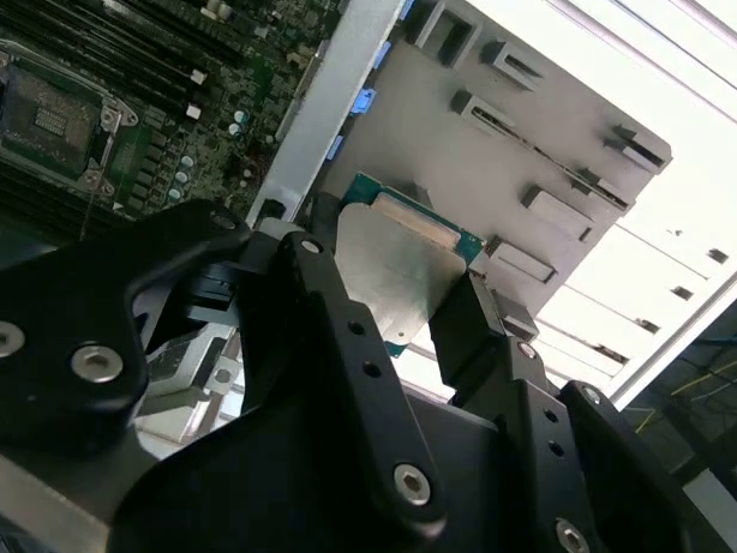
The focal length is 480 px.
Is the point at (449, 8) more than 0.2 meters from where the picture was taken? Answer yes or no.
yes

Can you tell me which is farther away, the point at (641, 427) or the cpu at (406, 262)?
the point at (641, 427)

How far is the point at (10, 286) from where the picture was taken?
0.065 meters

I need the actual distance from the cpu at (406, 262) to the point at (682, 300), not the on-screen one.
0.381 meters

